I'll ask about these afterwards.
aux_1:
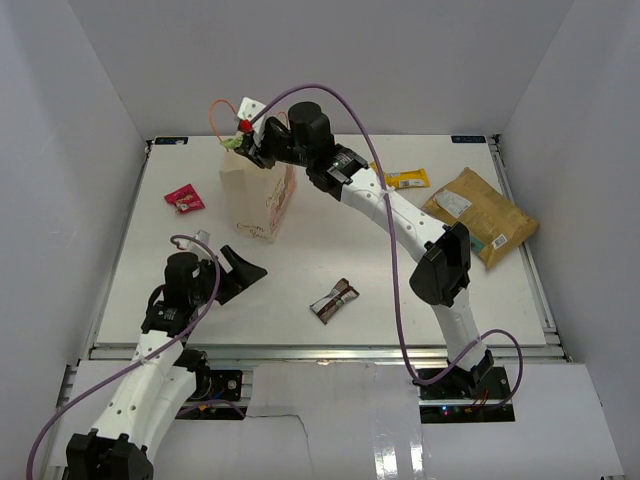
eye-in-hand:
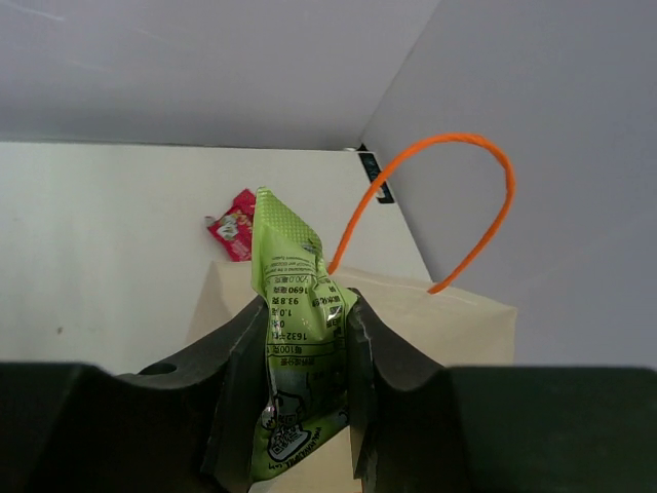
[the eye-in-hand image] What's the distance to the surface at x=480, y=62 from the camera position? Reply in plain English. The surface at x=480, y=62 has a depth from the camera of 52.0 centimetres.
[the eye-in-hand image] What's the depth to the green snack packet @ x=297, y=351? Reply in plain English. Relative to the camera, the green snack packet @ x=297, y=351 sits at a depth of 11.4 centimetres.
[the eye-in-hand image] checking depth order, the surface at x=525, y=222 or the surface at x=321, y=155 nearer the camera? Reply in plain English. Of the surface at x=321, y=155 and the surface at x=525, y=222, the one nearer the lens is the surface at x=525, y=222.
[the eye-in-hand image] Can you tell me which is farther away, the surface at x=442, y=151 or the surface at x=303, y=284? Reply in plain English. Between the surface at x=442, y=151 and the surface at x=303, y=284, the more distant from the lens is the surface at x=442, y=151.
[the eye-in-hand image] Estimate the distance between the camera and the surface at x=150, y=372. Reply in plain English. The camera is separated from the surface at x=150, y=372 by 7.1 centimetres.
